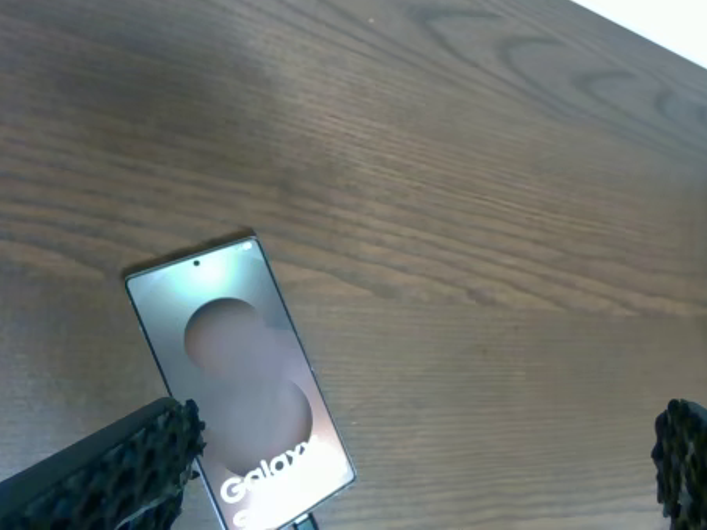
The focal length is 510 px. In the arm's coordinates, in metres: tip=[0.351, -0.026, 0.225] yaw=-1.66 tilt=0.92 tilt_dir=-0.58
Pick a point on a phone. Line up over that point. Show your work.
Phone: at (218, 329)
Spot straight below the gripper: (212, 418)
Offset right in the picture ~ -0.003 m
Offset up in the picture ~ 0.049 m
Picture right, in the arm's axes = (cos(yaw), sin(yaw)) = (cos(-1.66), sin(-1.66)) = (-0.089, -0.996)
Picture up, in the arm's axes = (-sin(yaw), cos(yaw)) = (0.996, -0.089)
Move = offset right * picture right + offset up * picture up = -0.003 * (-0.089, -0.996) + 0.049 * (0.996, -0.089) = (0.049, -0.001) m
New position = tip + move = (0.351, -0.026) + (0.049, -0.001) = (0.400, -0.027) m
Length of the move = sqrt(0.049**2 + (-0.001)**2) = 0.049 m
Already lined up (within 0.02 m)? 0.049 >= 0.02, so no
